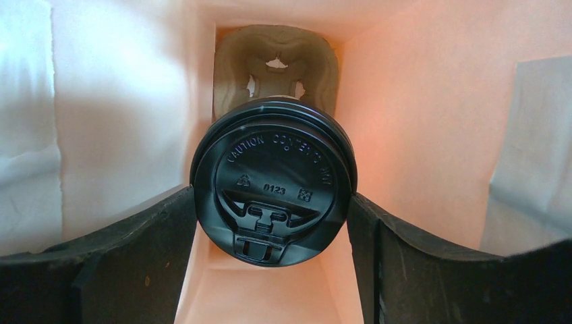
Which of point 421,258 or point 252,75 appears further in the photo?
point 252,75

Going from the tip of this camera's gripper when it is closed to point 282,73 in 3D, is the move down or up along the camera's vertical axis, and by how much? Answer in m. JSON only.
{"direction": "up", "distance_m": 0.090}

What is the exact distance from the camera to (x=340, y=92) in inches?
9.43

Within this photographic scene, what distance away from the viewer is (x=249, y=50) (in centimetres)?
23.2

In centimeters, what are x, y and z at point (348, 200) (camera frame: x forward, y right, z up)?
(13.9, 3.1, -1.9)

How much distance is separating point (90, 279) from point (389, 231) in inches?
3.19

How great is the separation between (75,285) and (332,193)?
0.10 m

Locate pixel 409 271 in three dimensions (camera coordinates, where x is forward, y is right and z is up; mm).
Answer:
(72, 32, -28)

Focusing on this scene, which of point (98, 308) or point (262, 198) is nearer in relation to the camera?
point (98, 308)

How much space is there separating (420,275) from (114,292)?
77 mm

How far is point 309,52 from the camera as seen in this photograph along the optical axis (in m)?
0.23

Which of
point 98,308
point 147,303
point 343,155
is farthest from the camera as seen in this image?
point 343,155

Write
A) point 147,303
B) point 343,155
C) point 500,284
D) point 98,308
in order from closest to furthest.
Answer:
point 500,284, point 98,308, point 147,303, point 343,155

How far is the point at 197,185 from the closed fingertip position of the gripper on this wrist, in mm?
37

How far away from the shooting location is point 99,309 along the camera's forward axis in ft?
0.23

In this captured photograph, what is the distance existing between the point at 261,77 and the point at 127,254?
187mm

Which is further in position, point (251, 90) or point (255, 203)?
point (251, 90)

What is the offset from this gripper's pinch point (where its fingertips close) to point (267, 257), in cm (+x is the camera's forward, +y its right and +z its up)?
(0.2, -0.2, -3.3)

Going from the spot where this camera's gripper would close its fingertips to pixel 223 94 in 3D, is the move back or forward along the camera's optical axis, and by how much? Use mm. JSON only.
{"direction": "forward", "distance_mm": 81}

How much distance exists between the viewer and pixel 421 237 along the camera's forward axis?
0.09 m

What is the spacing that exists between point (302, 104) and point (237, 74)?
115 mm

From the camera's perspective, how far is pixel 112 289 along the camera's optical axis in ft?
0.25

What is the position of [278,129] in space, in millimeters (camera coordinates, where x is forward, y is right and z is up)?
(129, -2, 14)

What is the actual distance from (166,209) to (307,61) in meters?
0.17

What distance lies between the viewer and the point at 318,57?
0.776ft

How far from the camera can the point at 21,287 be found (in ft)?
0.17

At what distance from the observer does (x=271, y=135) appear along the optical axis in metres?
0.13
